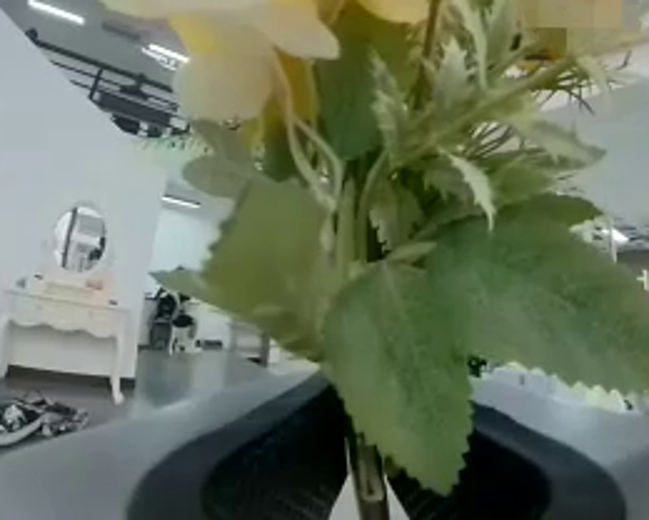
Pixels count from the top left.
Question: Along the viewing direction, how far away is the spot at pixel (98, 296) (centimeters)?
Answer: Roughly 290.7 cm.

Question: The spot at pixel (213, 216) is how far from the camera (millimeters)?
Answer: That's 5744 mm.

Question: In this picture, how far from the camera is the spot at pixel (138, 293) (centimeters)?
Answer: About 319.5 cm.

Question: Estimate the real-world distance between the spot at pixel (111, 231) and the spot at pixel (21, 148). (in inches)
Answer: approx 40.2 in

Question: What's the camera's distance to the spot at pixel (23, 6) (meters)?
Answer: The spot at pixel (23, 6) sits about 5.235 m away.

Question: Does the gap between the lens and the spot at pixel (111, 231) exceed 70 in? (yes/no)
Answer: Yes

